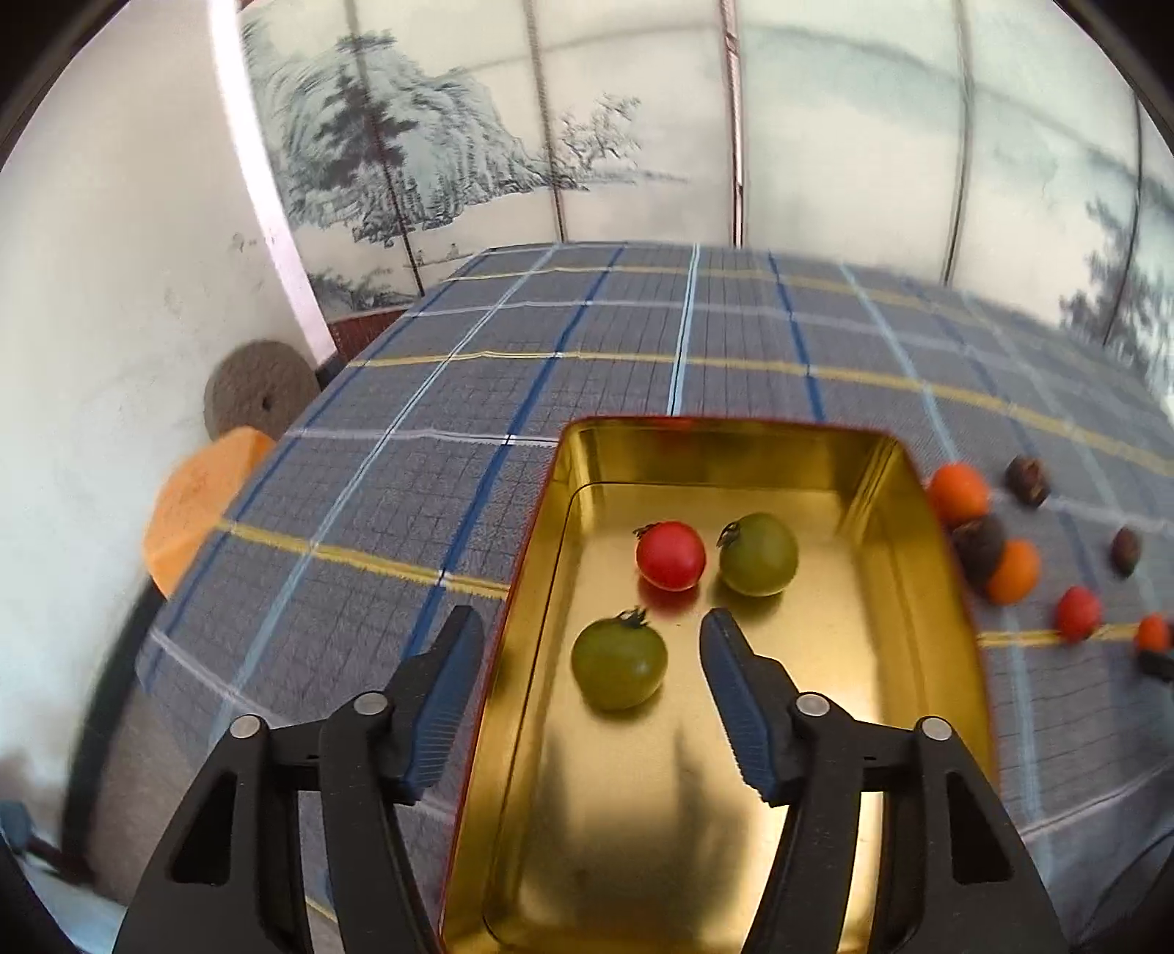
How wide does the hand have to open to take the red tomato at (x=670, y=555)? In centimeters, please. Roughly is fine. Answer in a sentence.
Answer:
Edge to edge, the red tomato at (x=670, y=555) spans 3 cm.
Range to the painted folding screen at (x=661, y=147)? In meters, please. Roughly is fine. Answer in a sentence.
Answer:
The painted folding screen at (x=661, y=147) sits 0.74 m from the camera.
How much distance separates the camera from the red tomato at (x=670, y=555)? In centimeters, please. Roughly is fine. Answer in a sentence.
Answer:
The range from the camera to the red tomato at (x=670, y=555) is 19 cm.
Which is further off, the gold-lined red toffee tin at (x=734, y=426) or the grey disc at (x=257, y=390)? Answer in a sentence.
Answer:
Comparing the gold-lined red toffee tin at (x=734, y=426) with the grey disc at (x=257, y=390), the object at greater depth is the grey disc.
